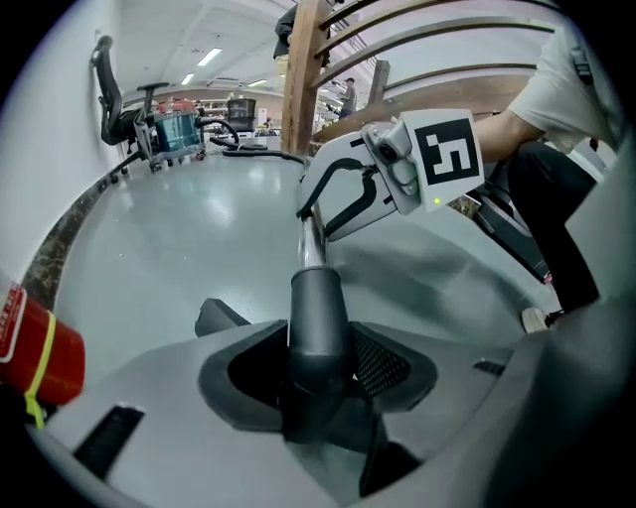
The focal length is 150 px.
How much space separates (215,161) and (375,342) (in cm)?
114.4

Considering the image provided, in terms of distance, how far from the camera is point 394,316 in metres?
0.189

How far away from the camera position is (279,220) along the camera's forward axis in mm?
326

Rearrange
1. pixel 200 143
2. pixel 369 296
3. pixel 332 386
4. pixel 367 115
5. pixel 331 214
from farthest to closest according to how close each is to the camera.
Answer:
pixel 200 143 > pixel 367 115 > pixel 331 214 > pixel 369 296 > pixel 332 386

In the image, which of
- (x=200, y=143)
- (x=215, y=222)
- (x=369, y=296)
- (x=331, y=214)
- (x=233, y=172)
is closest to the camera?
(x=369, y=296)

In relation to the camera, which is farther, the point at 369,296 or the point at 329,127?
the point at 329,127

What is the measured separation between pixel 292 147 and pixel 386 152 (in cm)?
102.8

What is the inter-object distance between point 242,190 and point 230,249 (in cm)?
29.4

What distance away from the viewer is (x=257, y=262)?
22.9 centimetres

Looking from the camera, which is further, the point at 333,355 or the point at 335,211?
the point at 335,211

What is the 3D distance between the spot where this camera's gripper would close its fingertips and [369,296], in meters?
0.121

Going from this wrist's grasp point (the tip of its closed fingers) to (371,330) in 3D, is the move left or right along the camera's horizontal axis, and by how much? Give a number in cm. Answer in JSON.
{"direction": "right", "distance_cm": 2.1}

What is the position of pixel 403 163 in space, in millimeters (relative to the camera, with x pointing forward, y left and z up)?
(122, -83, 86)

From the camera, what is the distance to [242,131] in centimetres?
218.1

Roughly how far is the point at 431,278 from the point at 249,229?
1.237 feet

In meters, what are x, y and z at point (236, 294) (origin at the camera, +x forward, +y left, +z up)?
(0.183, 0.111, -0.058)

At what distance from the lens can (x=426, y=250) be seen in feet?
1.053

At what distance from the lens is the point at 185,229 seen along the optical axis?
0.855 ft

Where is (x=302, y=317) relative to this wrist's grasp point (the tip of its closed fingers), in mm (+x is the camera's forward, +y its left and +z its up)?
(-21, 18, 12)

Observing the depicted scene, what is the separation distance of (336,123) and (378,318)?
1083 mm

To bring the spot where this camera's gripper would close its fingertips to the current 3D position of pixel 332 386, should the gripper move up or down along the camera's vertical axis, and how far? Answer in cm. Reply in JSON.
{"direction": "down", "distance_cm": 2.0}

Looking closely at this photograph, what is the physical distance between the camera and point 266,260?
0.236 m

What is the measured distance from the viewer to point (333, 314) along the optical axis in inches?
3.53

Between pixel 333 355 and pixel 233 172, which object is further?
pixel 233 172

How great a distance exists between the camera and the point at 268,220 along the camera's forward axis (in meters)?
0.320

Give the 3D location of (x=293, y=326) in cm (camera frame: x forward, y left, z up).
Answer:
(8.9, 1.6, -4.8)

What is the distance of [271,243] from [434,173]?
0.835 feet
